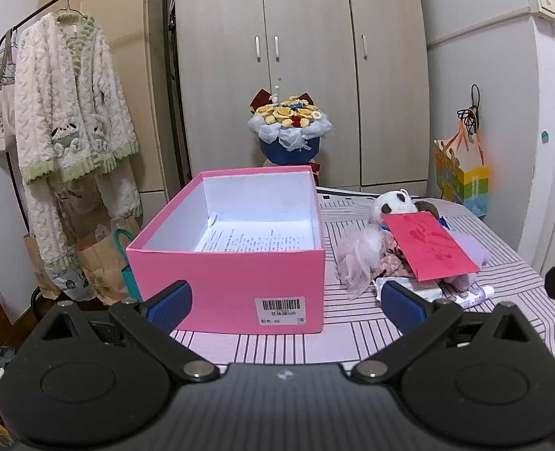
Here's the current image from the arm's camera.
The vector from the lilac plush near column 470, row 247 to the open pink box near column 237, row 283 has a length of 13.3 inches.
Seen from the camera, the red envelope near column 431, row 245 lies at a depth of 14.3 inches.
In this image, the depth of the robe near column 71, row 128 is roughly 31.3 inches.
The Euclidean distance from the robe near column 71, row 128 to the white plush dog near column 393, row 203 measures 39.7 inches.
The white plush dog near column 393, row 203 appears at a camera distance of 18.6 inches.
